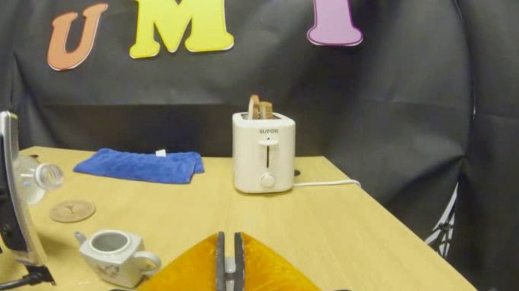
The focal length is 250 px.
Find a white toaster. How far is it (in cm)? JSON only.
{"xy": [263, 136], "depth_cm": 47.9}
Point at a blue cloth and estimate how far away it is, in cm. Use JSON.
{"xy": [142, 167], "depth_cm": 65.4}
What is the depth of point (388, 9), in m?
0.517
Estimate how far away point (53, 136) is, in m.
0.969
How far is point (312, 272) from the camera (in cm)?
24.5
